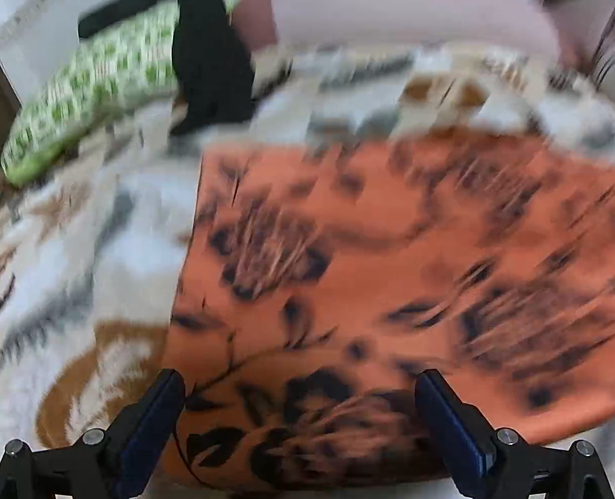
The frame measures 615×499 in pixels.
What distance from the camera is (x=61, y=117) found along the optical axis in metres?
0.37

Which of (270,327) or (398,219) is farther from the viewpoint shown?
(398,219)

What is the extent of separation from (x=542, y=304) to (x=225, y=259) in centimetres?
19.0

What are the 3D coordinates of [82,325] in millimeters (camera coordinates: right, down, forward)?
(-177, 54, 193)

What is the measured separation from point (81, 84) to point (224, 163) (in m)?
0.39

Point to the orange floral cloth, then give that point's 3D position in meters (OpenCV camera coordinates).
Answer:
(426,263), at (0.066, 0.007, 0.165)

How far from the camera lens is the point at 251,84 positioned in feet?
1.40

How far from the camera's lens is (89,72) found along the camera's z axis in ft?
1.17

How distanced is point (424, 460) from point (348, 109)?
37.3cm

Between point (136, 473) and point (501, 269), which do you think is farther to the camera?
point (501, 269)

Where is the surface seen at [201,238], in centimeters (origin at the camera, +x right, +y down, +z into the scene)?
(-6.9, -0.8, 19.5)

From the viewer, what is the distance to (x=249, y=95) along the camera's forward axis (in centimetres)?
40.9

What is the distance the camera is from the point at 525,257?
15.8 cm

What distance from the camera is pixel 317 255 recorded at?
182 mm

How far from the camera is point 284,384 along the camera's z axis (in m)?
0.13

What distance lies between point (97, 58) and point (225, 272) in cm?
48.3

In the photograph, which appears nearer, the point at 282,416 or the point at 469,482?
the point at 469,482

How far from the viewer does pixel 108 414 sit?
0.14 meters
